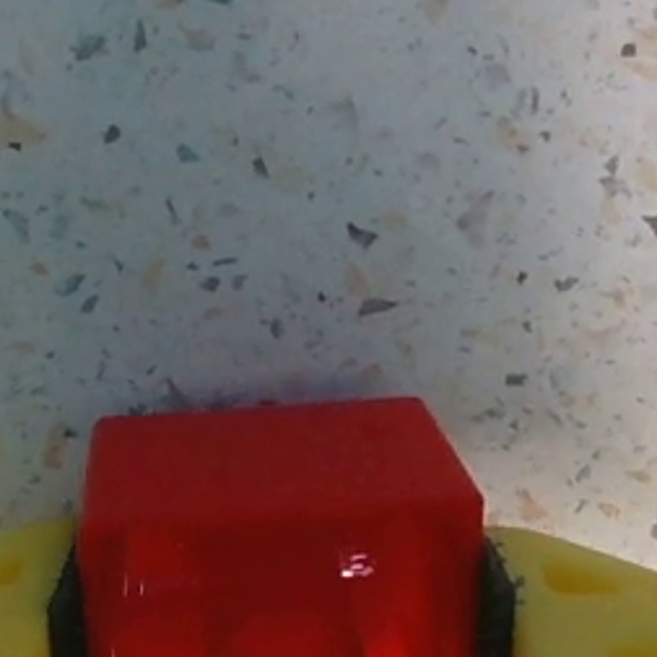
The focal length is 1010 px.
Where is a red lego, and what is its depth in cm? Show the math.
Pixel: (284, 557)
Endpoints: (85, 621), (472, 612)
Size in the image = sqrt((472 - 85)**2 + (621 - 612)**2) = 387 px
True size ~ 3.0 cm
Distance from the camera = focal length * true size / size in the image = 1010 * 3.0 / 387 = 7.8 cm
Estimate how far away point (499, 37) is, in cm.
9.7
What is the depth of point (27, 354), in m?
0.10
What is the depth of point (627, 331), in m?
0.11
